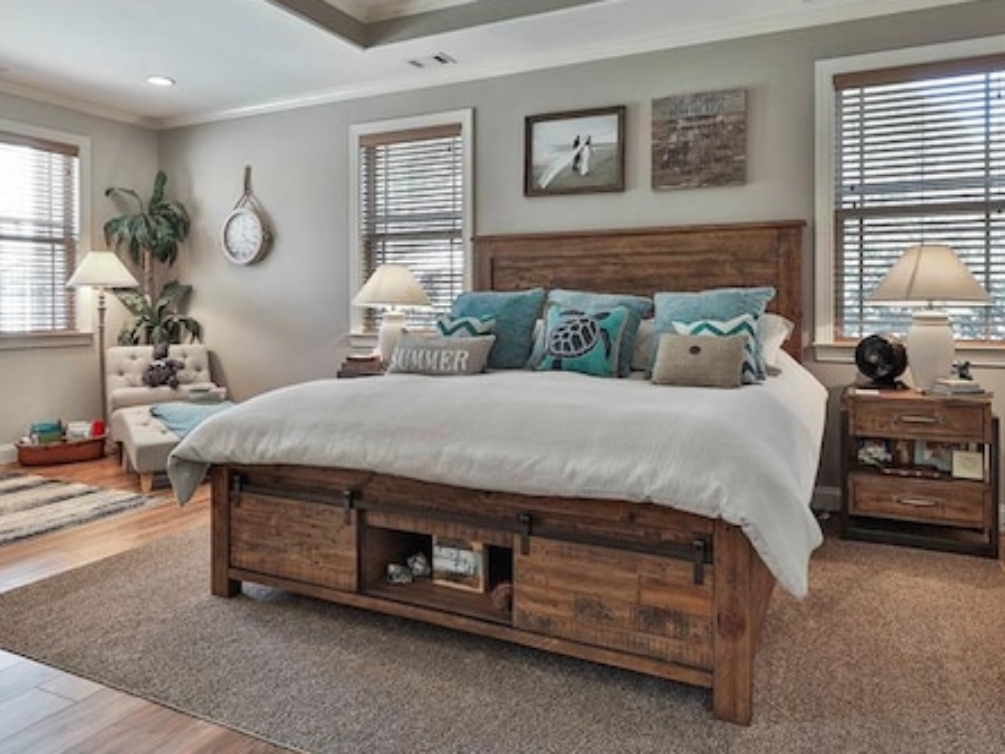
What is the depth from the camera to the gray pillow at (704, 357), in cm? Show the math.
Edge pixels: (655, 358), (743, 362)
Physical size across the line of sight ≈ 35.4 cm
Size in the image = √((743 - 655)² + (362 - 358)²) = 88 px
Focal length ≈ 690 px
Depth = focal length · physical size / size in the image = 690 · 35.4 / 88 = 277.6 cm
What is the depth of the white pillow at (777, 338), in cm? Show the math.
Edge pixels: (776, 314), (776, 366)
Physical size across the line of sight ≈ 24.6 cm
Size in the image = 366 - 314 = 52 px
Depth = focal length · physical size / size in the image = 690 · 24.6 / 52 = 326.4 cm
